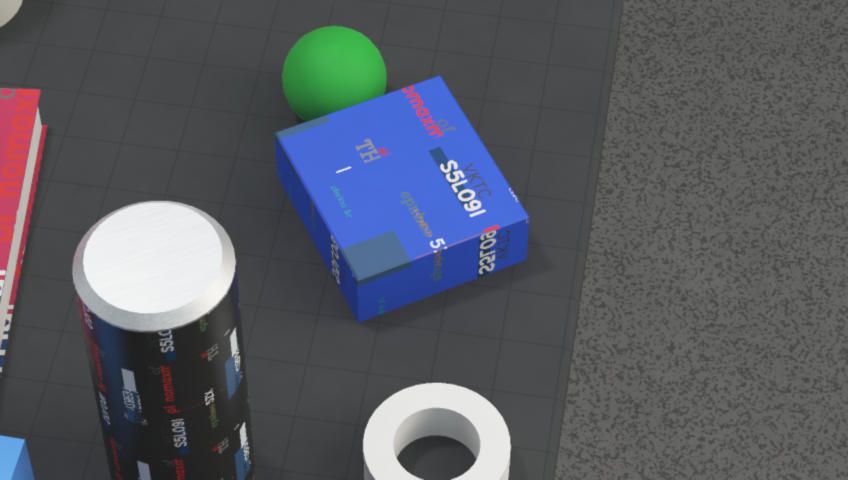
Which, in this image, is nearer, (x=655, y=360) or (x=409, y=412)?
(x=409, y=412)

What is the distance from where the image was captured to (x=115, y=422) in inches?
31.04

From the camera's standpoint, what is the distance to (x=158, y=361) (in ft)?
2.454

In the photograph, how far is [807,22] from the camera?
1.908m

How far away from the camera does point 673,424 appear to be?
5.465 ft

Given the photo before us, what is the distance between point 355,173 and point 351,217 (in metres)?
0.022

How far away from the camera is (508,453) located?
83.8 centimetres

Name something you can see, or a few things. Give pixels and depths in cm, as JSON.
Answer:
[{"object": "box", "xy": [401, 197], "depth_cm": 89.7}, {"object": "ball", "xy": [332, 72], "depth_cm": 92.3}]

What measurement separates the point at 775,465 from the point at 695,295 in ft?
0.516

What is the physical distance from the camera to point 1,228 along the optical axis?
89.3 cm

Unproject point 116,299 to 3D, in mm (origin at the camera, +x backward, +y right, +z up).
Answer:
(-737, -98, -19)

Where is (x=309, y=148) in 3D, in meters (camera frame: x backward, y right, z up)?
(-0.912, -0.045, 0.036)

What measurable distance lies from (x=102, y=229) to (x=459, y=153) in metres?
0.200

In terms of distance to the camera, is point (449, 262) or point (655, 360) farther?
point (655, 360)

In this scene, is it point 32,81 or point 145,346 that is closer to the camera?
point 145,346

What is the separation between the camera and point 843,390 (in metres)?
1.685

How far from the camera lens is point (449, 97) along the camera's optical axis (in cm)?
92.9

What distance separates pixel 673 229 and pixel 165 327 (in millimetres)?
1076
